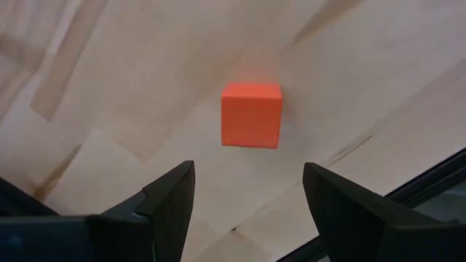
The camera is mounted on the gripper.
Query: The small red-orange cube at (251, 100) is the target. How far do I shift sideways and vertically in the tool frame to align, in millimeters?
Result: Left: 2mm and up: 31mm.
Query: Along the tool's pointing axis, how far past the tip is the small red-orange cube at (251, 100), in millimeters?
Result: 16mm.
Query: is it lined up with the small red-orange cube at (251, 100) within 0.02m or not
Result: Nope.
